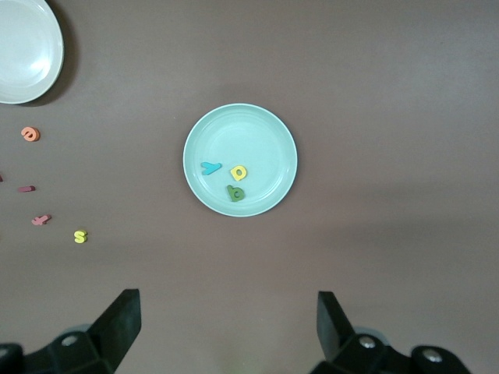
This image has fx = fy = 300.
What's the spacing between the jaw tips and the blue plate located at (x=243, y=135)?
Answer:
~400 millimeters
